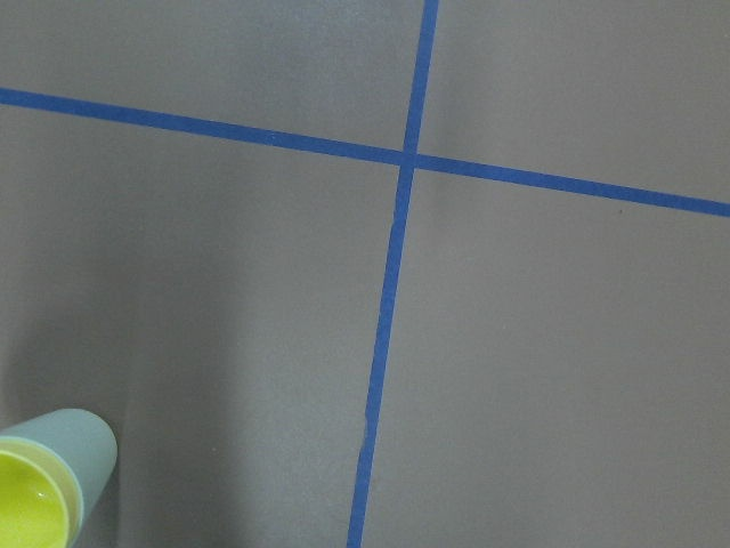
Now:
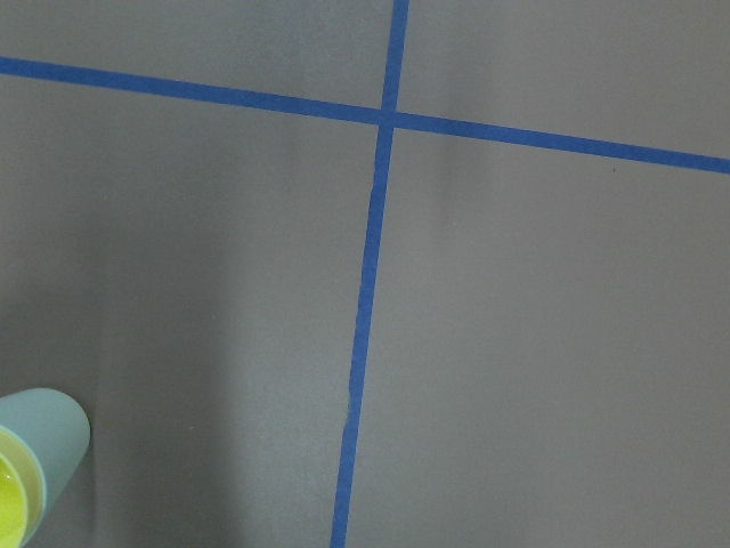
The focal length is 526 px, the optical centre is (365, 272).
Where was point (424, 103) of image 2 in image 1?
[443, 146]
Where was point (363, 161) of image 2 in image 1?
[384, 199]
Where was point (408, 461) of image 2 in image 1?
[420, 486]
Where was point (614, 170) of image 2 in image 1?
[619, 212]
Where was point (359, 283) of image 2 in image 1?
[378, 314]
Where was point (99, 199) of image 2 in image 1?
[136, 229]
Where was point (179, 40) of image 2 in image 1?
[217, 83]
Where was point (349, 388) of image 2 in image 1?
[365, 414]
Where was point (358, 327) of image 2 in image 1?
[376, 355]
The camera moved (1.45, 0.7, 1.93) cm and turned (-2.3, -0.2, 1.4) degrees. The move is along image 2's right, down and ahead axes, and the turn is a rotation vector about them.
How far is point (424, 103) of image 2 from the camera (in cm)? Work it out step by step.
In image 1: (443, 146)
Lens distortion: small
Without the rotation = (443, 146) rotated by (2.3, 0.2, -1.4) degrees = (442, 121)
Parallax in x = 442 − 424 = 18 px
Pixels from centre = 442 − 365 = 77 px
Depth = (focal length × move right − pixels from centre × move ahead) / parallax = (526 × 1.45 − 77 × 1.93) / 18 = (762.7 − 148.61) / 18 = 614.09 / 18 = 34.1 cm
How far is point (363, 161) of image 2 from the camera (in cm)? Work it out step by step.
In image 1: (384, 199)
Lens distortion: small
Without the rotation = (384, 199) rotated by (2.3, 0.2, -1.4) degrees = (384, 177)
Parallax in x = 384 − 363 = 21 px
Pixels from centre = 384 − 365 = 19 px
Depth = (focal length × move right − pixels from centre × move ahead) / parallax = (526 × 1.45 − 19 × 1.93) / 21 = (762.7 − 36.67) / 21 = 726.03 / 21 = 34.6 cm
